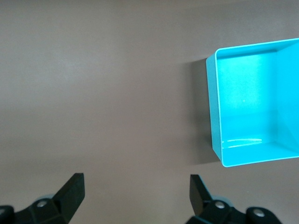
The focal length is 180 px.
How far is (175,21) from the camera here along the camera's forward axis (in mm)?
526

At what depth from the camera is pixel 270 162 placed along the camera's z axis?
23.80 inches

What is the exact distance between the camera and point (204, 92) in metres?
0.56

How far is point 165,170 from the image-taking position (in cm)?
59.8

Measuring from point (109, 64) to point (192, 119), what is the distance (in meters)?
0.31

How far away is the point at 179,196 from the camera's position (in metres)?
0.61

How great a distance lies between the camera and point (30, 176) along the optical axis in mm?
592

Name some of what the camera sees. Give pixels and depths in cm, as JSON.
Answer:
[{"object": "box", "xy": [213, 112], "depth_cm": 54.2}]

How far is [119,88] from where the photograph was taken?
1.803 ft

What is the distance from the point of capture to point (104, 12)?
51.8 centimetres

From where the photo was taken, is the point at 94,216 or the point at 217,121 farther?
the point at 94,216

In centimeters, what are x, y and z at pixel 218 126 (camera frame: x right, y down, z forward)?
(18.8, 3.8, 50.3)

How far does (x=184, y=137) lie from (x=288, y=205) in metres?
0.44

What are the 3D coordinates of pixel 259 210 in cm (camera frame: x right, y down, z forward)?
(5.9, 5.3, 9.7)

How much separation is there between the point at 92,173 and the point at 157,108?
0.30 meters

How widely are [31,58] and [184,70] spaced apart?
0.46 m
